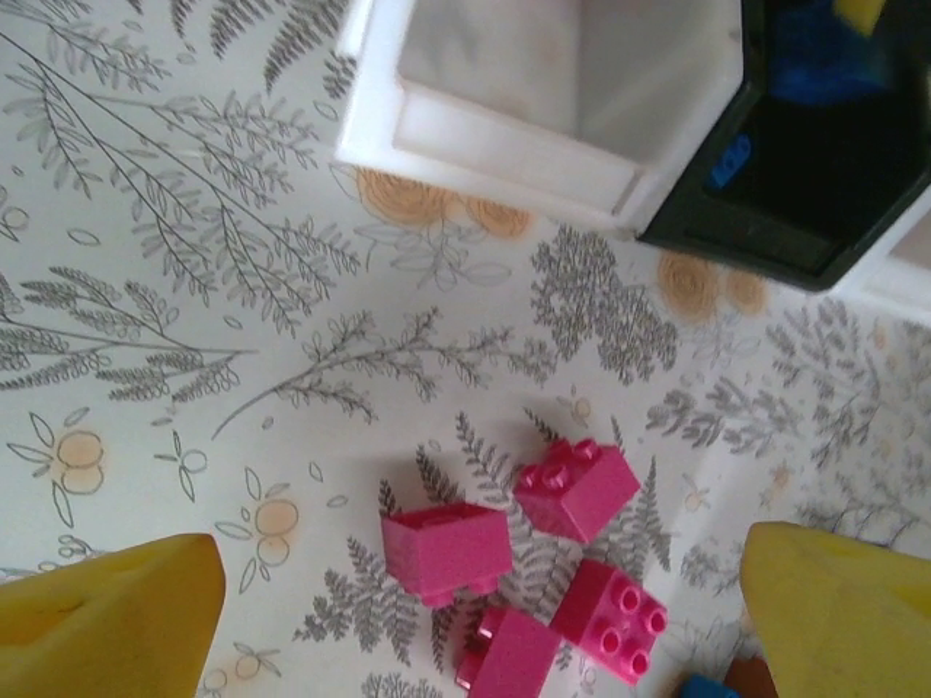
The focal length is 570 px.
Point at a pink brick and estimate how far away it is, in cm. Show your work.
Pixel: (605, 614)
Endpoints: (570, 588), (652, 648)
Size in pixels = √((652 - 570)² + (648 - 588)²) = 102 px
Physical size ≈ 3.7 cm
Distance = focal length × physical size / size in pixels = 570 × 3.7 / 102 = 20.7 cm
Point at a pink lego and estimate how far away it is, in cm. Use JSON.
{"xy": [441, 548], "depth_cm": 16.9}
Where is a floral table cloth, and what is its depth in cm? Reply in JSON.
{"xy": [269, 345], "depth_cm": 18.4}
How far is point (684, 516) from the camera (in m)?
0.25
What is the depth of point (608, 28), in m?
0.24
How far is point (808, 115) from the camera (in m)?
0.27
